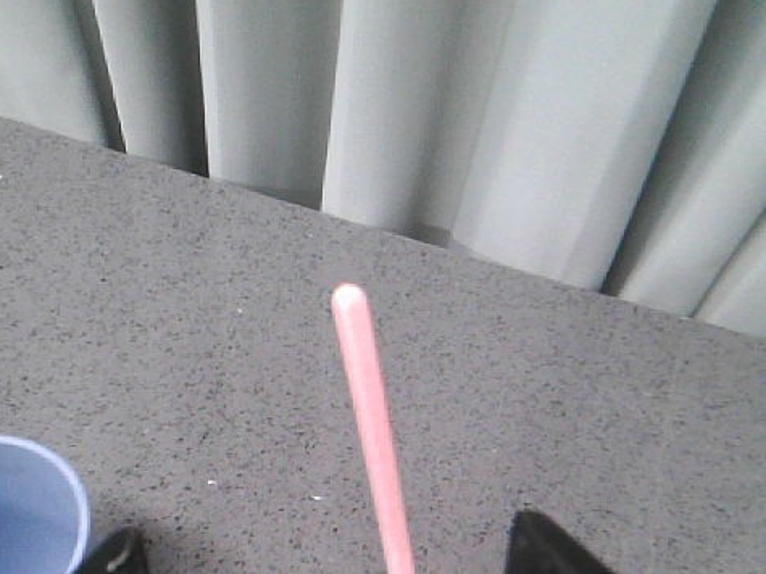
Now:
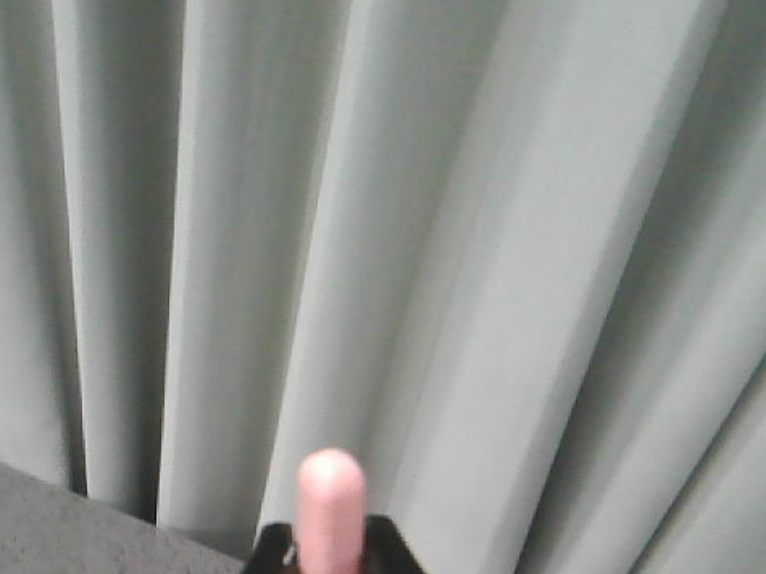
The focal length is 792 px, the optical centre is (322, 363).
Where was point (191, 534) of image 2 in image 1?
[248, 186]
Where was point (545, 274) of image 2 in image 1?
out of view
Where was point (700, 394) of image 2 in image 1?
out of view
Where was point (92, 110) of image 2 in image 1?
out of view
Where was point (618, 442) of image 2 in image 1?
out of view
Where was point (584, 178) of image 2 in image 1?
out of view
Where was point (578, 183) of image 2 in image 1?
out of view
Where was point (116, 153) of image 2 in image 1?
out of view
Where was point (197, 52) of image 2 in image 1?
out of view
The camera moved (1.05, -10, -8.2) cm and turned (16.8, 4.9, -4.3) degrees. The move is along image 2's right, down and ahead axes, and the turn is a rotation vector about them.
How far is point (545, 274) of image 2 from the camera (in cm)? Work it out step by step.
Match in image 1: out of view, so can't triangulate
Depth ≈ 42.5 cm
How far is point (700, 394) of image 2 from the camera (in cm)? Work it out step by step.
Match in image 1: out of view, so can't triangulate
Depth ≈ 42.3 cm
